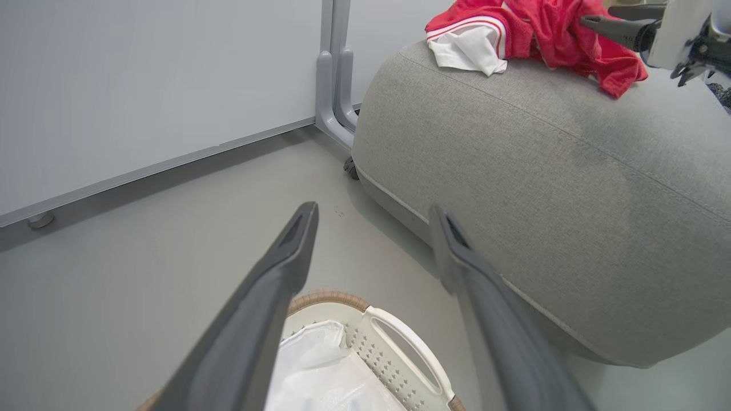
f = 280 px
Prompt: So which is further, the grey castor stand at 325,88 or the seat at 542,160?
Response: the grey castor stand

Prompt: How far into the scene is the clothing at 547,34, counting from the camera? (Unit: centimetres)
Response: 34.8 cm

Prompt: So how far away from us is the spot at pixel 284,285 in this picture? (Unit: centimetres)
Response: 8.3 cm

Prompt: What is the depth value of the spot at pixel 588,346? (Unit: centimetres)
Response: 36.8 cm

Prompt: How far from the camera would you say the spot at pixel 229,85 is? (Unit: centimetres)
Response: 55.1 cm

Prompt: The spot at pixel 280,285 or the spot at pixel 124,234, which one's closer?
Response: the spot at pixel 280,285

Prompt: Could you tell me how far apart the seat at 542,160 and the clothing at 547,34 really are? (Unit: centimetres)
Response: 17.2 cm

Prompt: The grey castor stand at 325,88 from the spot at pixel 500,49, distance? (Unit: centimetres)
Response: 45.0 cm

